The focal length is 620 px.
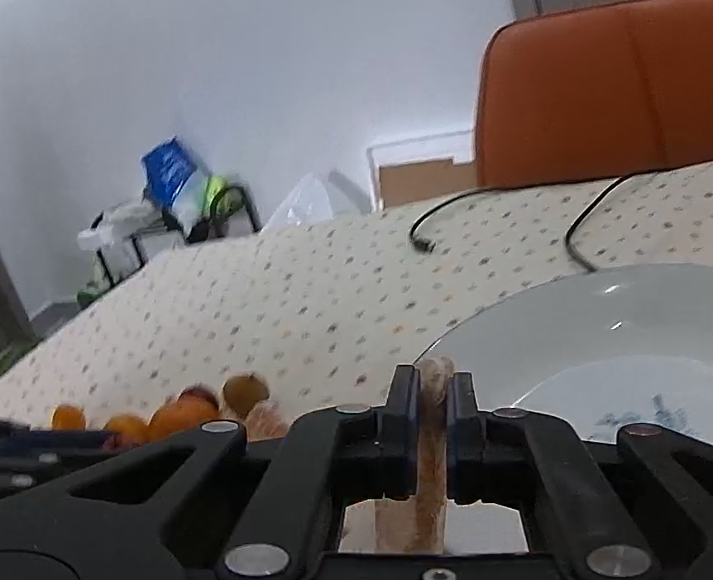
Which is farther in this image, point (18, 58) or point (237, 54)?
point (18, 58)

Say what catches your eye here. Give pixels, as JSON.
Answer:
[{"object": "peeled pomelo segment", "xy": [428, 467]}]

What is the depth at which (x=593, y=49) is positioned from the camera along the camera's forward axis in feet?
2.104

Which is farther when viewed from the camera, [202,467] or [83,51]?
[83,51]

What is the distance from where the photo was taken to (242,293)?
54.3cm

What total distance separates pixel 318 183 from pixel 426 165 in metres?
0.331

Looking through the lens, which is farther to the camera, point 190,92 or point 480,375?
point 190,92

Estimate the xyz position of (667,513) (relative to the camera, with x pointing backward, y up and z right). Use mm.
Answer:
(-67, -29, 38)

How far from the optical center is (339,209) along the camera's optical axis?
5.992ft

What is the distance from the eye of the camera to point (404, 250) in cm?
52.5

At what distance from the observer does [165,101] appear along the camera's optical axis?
2.083 meters

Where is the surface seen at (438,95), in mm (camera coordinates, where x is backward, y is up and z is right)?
(-1746, 571, 236)

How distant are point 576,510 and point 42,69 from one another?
269.4 cm

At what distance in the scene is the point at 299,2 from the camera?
175.3 centimetres

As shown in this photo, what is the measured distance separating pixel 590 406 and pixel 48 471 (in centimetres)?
23.1

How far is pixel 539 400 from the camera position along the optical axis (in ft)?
0.944

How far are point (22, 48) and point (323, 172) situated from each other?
1.474 metres

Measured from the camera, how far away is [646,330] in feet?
0.959
